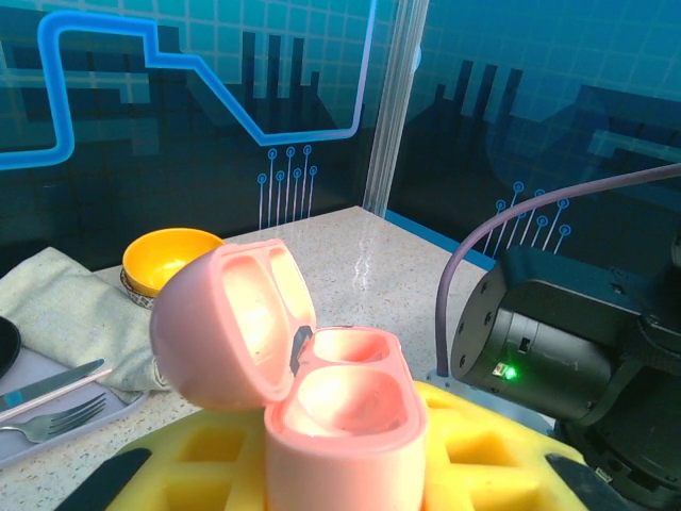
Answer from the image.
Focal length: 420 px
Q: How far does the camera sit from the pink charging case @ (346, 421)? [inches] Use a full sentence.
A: From where the picture was taken, the pink charging case @ (346, 421) is about 2.5 in away.
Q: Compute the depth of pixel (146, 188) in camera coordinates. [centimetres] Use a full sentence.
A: Pixel (146, 188) has a depth from the camera of 54.2 cm.
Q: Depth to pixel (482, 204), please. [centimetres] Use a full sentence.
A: Pixel (482, 204) appears at a camera distance of 73.1 cm.
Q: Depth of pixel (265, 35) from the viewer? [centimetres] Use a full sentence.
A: The distance between the lens and pixel (265, 35) is 57.0 cm.
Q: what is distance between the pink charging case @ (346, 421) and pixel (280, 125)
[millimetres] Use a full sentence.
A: The estimated distance from pixel (280, 125) to the pink charging case @ (346, 421) is 637 mm.
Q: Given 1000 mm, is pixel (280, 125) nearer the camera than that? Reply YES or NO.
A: YES.
